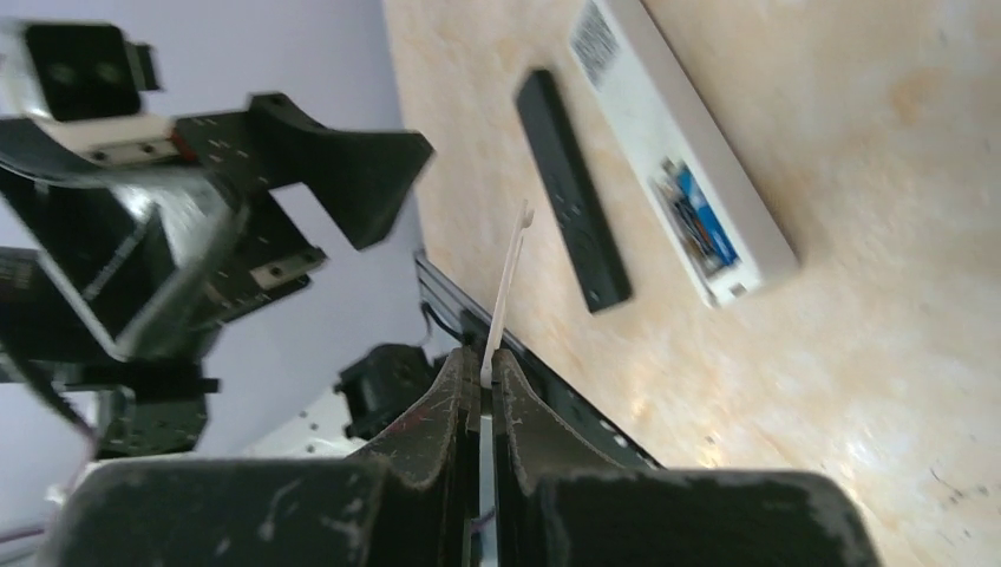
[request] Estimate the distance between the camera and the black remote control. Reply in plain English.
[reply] 291 mm, roughly.
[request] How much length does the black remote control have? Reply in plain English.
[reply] around 147 mm
